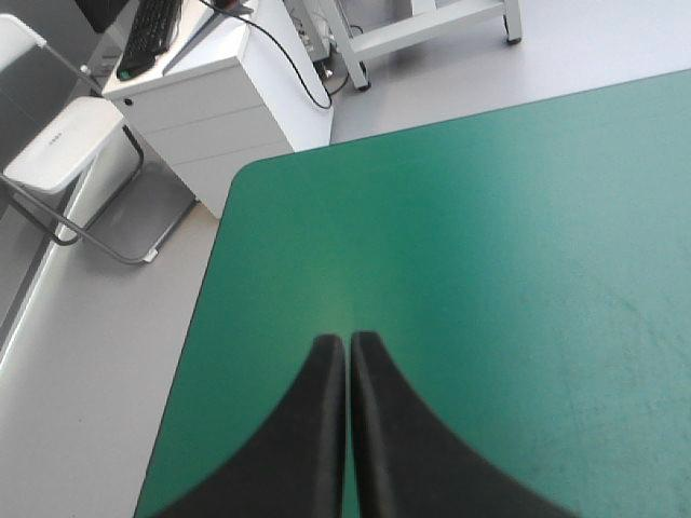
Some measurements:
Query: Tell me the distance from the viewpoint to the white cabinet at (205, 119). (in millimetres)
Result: It's 1389 millimetres away.
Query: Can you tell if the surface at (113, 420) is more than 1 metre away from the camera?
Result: yes
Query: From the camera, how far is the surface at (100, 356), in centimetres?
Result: It's roughly 154.3 centimetres from the lens.
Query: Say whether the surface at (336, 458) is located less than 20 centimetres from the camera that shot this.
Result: yes
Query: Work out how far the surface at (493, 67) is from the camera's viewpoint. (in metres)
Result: Approximately 1.633 metres.
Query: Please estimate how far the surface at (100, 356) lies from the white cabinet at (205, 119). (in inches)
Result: That's roughly 29.5 inches.
